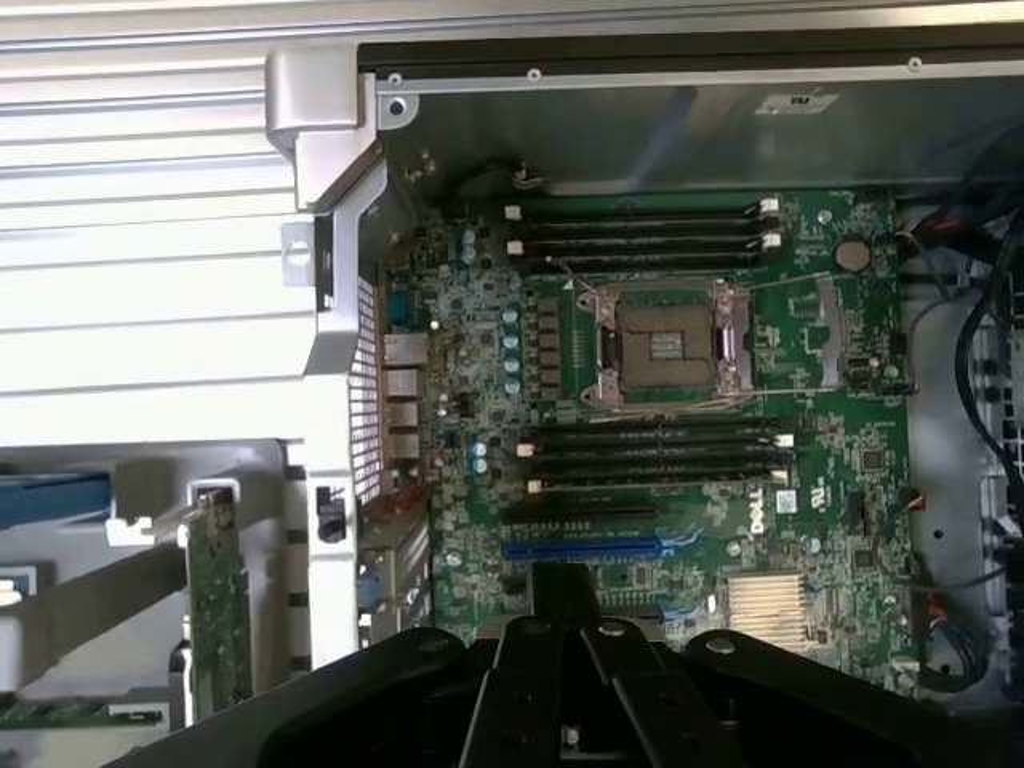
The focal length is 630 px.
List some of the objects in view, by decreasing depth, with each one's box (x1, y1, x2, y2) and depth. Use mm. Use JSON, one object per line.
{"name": "green circuit board", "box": [387, 190, 915, 693], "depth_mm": 370}
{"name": "black RAM slot", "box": [514, 251, 763, 275], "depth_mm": 368}
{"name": "black RAM slot", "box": [531, 416, 784, 437], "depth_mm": 366}
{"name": "green circuit board", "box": [0, 698, 163, 731], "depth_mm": 365}
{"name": "black RAM slot", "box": [501, 499, 658, 525], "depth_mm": 365}
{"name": "black RAM slot", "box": [531, 467, 774, 491], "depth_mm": 365}
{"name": "blue PCIe slot", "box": [501, 530, 701, 562], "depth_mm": 363}
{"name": "black cable", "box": [918, 618, 989, 694], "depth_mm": 363}
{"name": "black cable", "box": [434, 157, 544, 211], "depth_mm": 339}
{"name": "green circuit board", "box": [187, 490, 253, 720], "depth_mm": 333}
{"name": "black cable", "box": [954, 214, 1024, 510], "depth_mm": 326}

